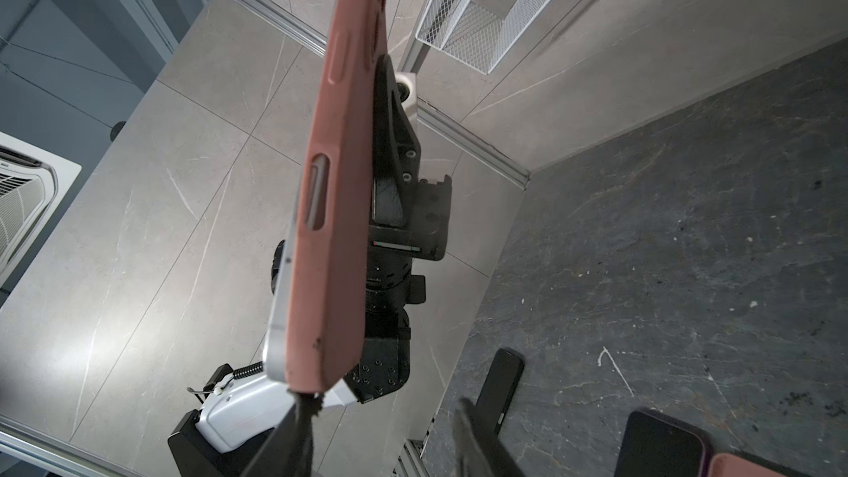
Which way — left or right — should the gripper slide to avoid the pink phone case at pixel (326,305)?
Right

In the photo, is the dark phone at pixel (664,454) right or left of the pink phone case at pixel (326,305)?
Right

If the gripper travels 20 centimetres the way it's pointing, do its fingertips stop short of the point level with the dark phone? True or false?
False

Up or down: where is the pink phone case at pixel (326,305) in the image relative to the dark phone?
Up

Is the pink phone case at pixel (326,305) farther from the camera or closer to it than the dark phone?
Closer

